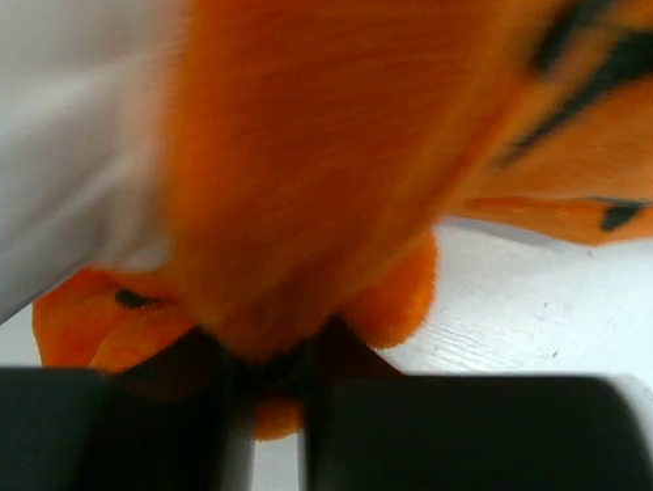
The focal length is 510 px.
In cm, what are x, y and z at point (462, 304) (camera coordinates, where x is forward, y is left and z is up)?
(20.8, -5.5, -2.4)

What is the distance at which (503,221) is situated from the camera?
0.653ft

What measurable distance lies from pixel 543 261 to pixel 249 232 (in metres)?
0.15

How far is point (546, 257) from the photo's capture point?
0.665 feet

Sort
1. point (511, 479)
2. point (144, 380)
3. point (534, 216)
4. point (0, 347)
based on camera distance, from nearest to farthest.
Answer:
point (511, 479) → point (144, 380) → point (534, 216) → point (0, 347)

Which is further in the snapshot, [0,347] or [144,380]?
[0,347]

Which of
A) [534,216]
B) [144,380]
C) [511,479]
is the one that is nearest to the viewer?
[511,479]

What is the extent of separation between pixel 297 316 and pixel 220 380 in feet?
0.11

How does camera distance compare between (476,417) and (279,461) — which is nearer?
(476,417)

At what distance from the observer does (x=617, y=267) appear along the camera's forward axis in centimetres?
20.0

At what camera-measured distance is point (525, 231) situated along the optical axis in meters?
0.20

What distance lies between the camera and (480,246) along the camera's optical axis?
0.669ft

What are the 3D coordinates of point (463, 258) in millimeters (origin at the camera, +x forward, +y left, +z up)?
(205, -55, -5)

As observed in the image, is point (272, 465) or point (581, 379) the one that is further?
point (272, 465)

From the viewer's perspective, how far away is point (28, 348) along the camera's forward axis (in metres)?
0.23

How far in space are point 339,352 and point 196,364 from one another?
0.02 metres

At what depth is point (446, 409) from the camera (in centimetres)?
3.2

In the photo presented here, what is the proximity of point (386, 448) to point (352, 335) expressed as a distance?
6.3 cm

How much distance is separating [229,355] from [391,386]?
2.28 inches

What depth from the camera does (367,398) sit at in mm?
40

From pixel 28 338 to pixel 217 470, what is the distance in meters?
0.20

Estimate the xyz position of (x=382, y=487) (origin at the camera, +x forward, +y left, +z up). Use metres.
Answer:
(0.037, -0.004, -0.017)

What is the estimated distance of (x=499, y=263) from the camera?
0.20 m
